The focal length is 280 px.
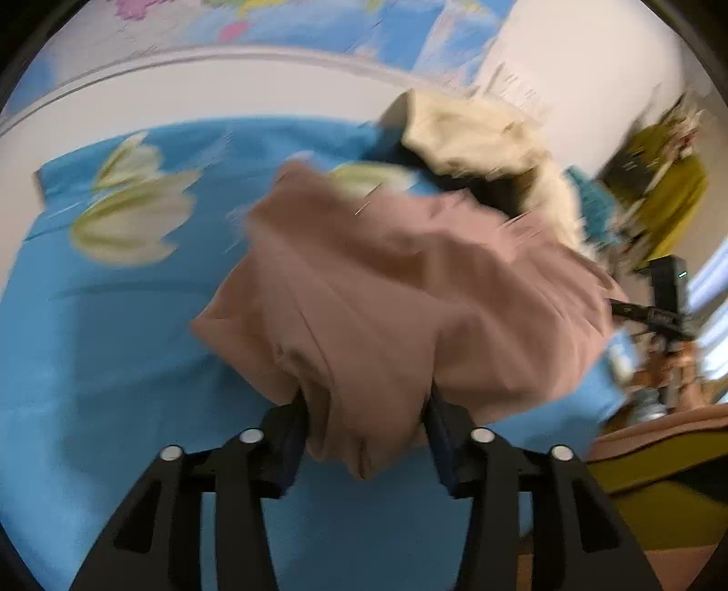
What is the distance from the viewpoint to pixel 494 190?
14.43 inches

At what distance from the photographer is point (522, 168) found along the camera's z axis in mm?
337

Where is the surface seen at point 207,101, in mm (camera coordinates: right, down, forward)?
(-199, -270, 234)

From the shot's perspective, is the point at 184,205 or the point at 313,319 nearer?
the point at 313,319

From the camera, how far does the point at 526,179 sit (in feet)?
1.18

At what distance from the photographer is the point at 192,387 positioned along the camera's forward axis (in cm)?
13.8

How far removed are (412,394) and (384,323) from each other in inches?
1.12

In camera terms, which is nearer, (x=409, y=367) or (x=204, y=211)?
(x=409, y=367)

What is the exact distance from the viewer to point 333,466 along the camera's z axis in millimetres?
140

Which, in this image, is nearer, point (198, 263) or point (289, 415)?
point (289, 415)

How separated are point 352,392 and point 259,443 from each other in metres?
0.04

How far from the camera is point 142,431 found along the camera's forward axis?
112 millimetres

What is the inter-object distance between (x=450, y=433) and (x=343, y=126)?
1.364 ft

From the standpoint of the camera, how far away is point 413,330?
106mm

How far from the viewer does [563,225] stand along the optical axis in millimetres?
396

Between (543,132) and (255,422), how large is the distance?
812 mm

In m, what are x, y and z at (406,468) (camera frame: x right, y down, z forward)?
(0.026, 0.093, 0.151)
